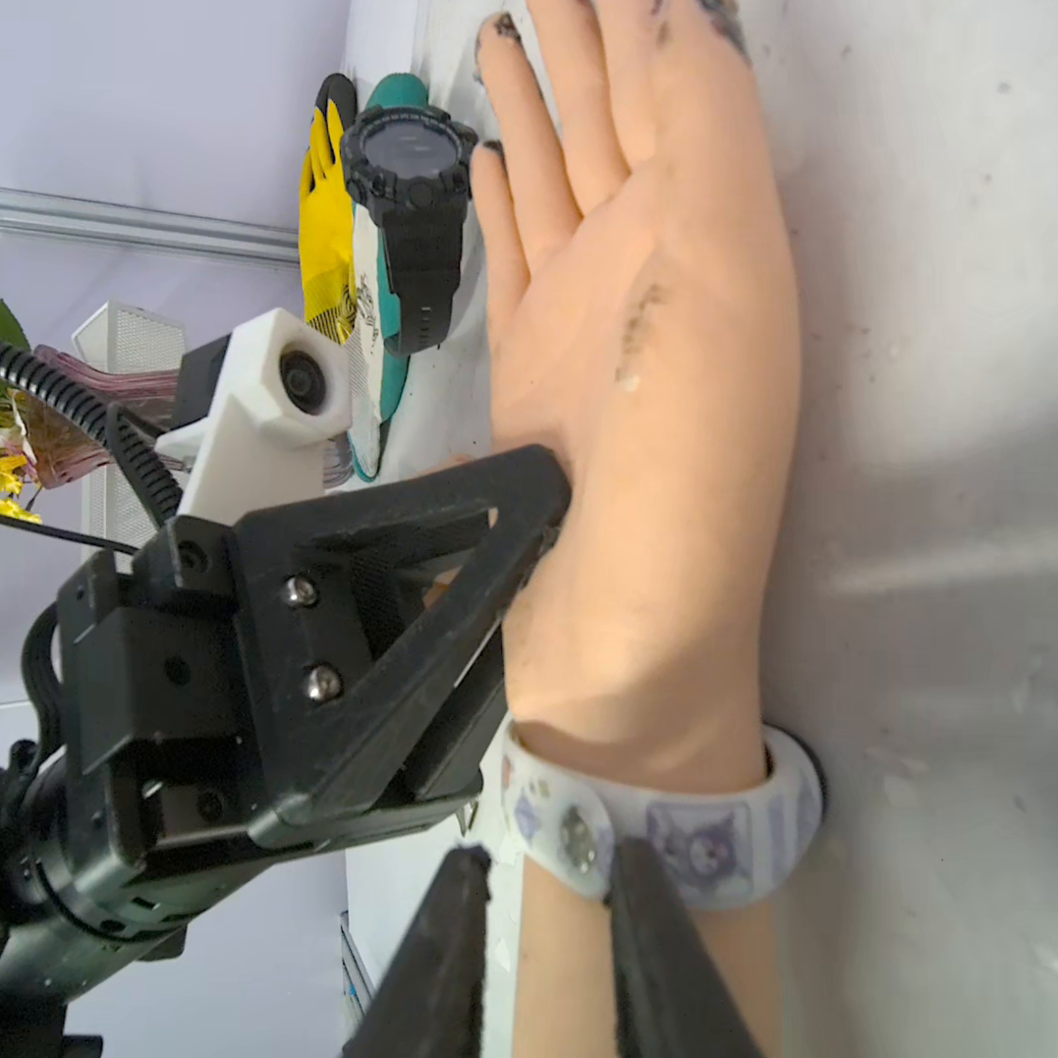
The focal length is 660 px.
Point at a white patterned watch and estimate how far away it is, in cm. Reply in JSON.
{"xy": [727, 842], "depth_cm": 9.9}
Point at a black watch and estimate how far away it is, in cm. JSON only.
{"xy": [407, 145], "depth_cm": 24.9}
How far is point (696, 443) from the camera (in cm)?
9.5
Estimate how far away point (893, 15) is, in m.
0.098
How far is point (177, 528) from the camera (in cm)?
14.8
